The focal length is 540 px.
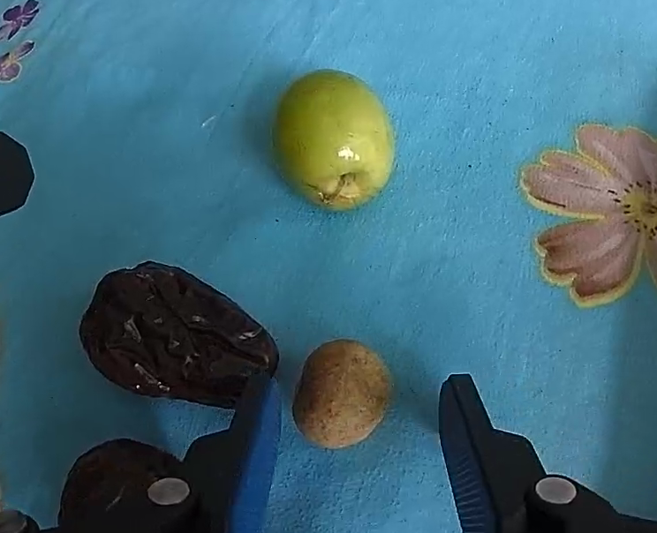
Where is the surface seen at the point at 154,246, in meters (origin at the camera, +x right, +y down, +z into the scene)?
(-0.059, -0.006, 0.177)

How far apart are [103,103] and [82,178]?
46mm

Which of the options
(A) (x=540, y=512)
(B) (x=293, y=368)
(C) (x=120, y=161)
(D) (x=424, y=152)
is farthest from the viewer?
(C) (x=120, y=161)

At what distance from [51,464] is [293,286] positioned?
0.308 feet

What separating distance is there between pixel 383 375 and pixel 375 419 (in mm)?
11

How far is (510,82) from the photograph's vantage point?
182 millimetres

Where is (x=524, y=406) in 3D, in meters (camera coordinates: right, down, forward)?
(0.048, 0.035, 0.125)

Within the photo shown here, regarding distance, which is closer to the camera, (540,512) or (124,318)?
(540,512)

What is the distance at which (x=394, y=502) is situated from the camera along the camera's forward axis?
12.0cm

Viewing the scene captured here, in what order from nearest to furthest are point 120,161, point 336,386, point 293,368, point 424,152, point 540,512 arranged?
point 540,512
point 336,386
point 293,368
point 424,152
point 120,161

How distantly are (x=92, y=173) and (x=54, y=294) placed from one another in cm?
5.6

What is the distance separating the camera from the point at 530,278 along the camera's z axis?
143mm

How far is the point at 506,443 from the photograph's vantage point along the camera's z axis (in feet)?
0.293

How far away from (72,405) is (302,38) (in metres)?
0.171

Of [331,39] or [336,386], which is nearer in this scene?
[336,386]

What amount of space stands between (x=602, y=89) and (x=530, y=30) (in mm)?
43

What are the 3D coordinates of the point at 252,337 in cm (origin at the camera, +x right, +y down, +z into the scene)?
(-1.9, 1.8, 13.5)

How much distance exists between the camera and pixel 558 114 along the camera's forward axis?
0.171 meters

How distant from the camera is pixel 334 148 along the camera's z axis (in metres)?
0.151

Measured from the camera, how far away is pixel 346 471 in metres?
0.126

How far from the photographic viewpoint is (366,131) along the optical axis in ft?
0.499

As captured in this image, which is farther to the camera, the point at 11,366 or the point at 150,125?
the point at 150,125

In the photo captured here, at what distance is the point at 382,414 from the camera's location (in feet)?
0.412
